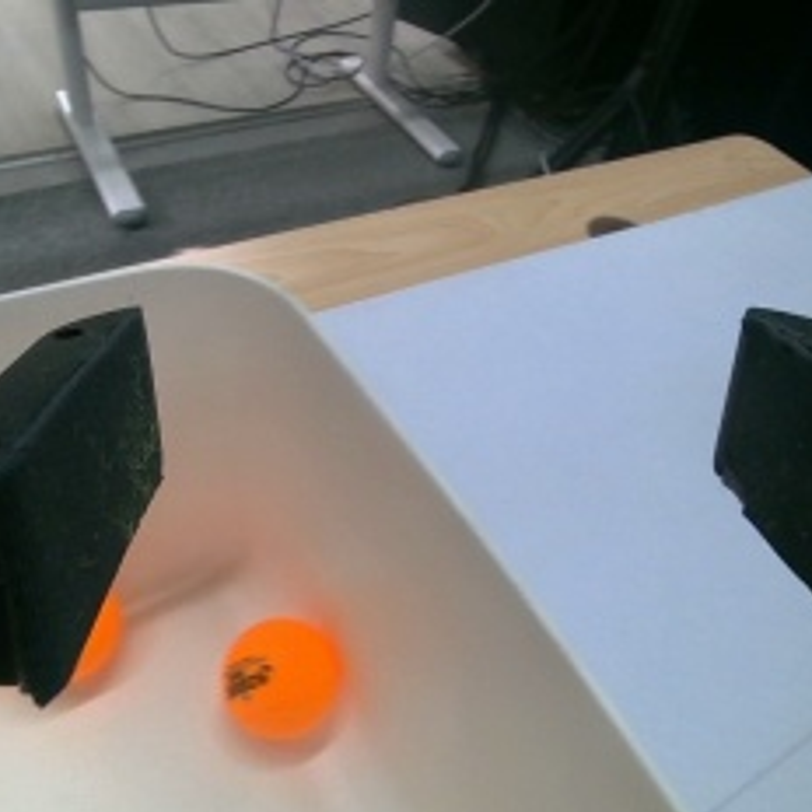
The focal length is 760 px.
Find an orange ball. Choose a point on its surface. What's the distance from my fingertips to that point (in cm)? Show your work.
Where the fingertips would meet: at (424, 387), depth ~ 10.8 cm
Orange ball: at (281, 673), depth ~ 26.1 cm
Ahead = object depth - fingertip depth = 26.1 - 10.8 = 15.3 cm
Right of the fingertips ~ -4.2 cm
Down from the fingertips ~ 9.2 cm
Straight-line distance = sqrt(ahead**2 + right**2 + down**2) = sqrt(15.3**2 + (-4.2)**2 + 9.2**2) = 18.3 cm
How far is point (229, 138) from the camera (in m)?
1.86
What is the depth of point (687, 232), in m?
0.54
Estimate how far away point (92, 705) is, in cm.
27.1
